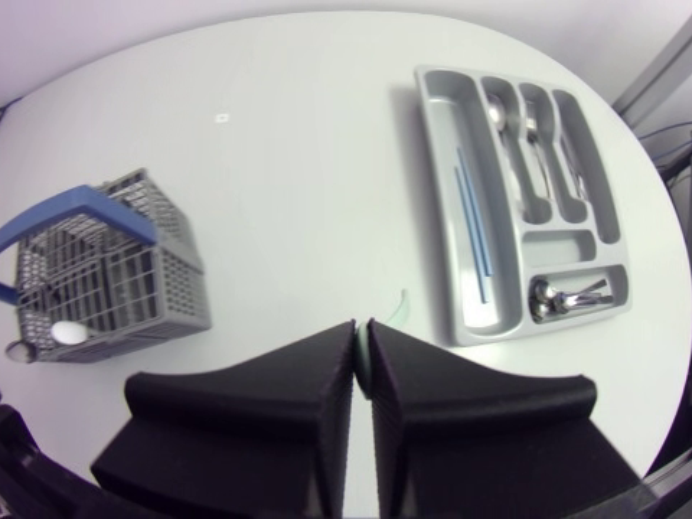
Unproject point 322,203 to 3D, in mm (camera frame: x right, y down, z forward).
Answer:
(-28, -65, 384)

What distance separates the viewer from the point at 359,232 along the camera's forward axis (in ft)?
1.233

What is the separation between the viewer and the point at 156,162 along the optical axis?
0.397 metres

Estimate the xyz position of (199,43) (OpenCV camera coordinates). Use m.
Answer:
(-0.277, -0.390, 0.464)

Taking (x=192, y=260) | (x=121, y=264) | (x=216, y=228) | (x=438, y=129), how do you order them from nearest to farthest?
(x=121, y=264) < (x=192, y=260) < (x=216, y=228) < (x=438, y=129)

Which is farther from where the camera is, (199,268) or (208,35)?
(208,35)

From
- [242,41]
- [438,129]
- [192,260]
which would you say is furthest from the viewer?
[242,41]

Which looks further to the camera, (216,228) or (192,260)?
(216,228)

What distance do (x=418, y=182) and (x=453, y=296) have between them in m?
0.154

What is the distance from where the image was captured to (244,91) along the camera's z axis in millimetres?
429

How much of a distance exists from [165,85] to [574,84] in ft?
2.533

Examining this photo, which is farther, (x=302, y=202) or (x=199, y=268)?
(x=302, y=202)

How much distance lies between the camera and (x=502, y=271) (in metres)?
0.359

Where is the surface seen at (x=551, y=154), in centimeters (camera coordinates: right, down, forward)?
(30.3, -15.3, 39.9)

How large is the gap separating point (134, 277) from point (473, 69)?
0.477 meters

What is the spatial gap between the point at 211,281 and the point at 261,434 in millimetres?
345

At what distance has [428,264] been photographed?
368 millimetres

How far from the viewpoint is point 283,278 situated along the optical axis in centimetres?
36.0

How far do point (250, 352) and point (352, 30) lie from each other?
0.529 m

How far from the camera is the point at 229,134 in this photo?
408mm

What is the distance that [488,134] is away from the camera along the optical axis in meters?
0.367

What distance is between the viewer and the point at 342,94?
430 millimetres

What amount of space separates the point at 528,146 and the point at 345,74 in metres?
0.292
